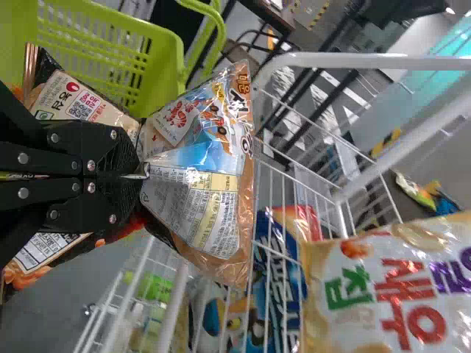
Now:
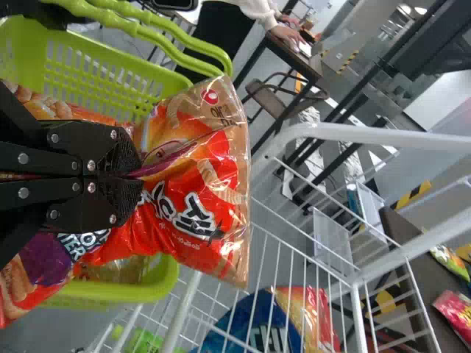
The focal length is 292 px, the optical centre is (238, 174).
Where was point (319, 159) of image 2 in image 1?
[295, 117]
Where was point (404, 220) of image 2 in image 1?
hidden
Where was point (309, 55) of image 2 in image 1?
[280, 7]
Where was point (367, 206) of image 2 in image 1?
[345, 158]
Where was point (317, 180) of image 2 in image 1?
[296, 137]
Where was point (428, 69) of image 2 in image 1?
[396, 17]
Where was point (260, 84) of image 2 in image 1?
[233, 43]
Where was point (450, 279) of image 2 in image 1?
[419, 209]
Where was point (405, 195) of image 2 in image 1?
[378, 143]
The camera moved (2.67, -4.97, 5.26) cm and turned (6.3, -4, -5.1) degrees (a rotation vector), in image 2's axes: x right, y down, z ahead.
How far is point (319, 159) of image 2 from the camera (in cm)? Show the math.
Match in image 1: (295, 117)
Lens distortion: small
Corrected for the turn = (295, 117) rotated by (-6.3, 4, 5.1) degrees = (319, 155)
Parallax in y = 155 − 159 = -4 px, too small to triangulate
Depth by eye ≈ 318.0 cm
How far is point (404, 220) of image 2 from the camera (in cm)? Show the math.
Match in image 1: hidden, so can't triangulate
Depth by eye ≈ 133.2 cm
